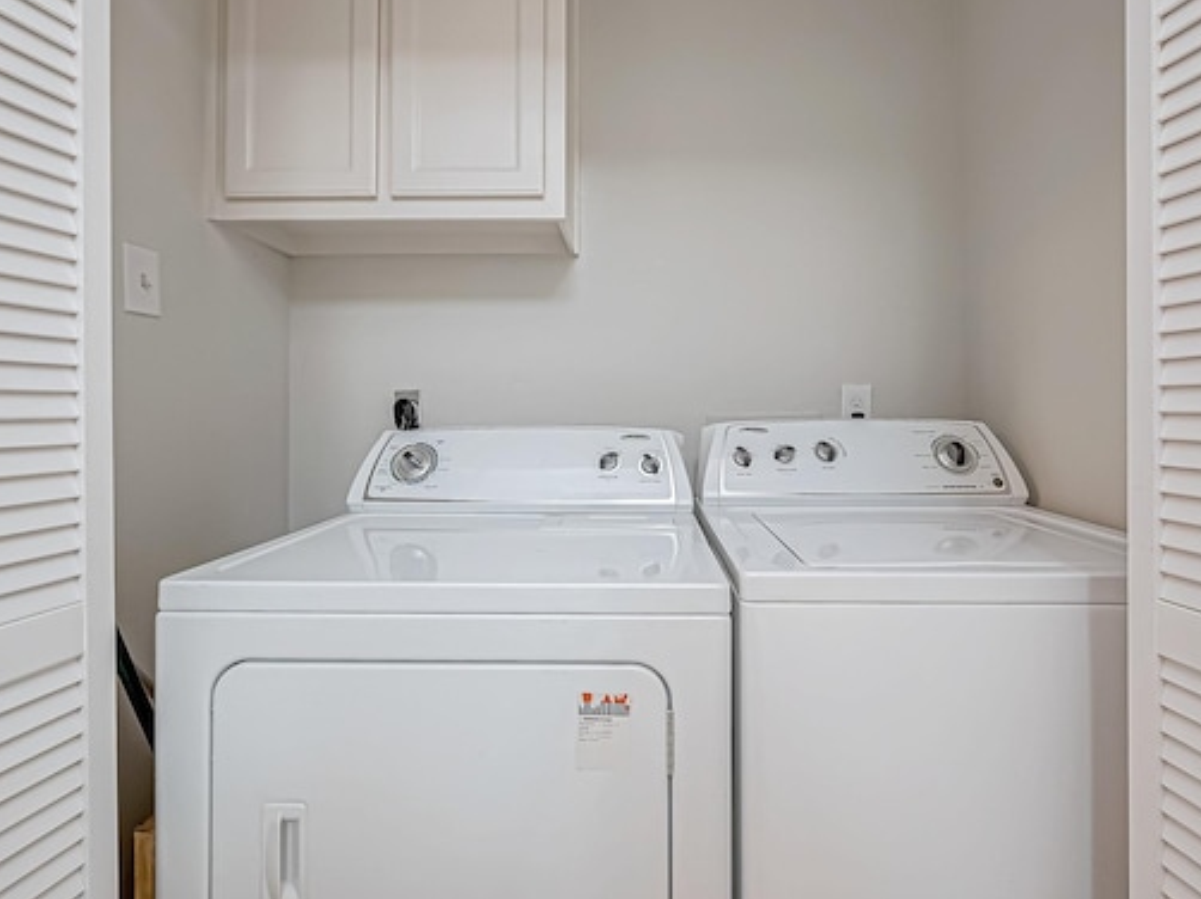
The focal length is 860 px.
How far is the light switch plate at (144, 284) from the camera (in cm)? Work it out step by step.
Opposite edges: (140, 246), (142, 315)
Real size ≈ 13.3 cm
Apparent size = √((142 - 140)² + (315 - 246)²) = 69 px
Depth = focal length × real size / apparent size = 860 × 13.3 / 69 = 165.8 cm
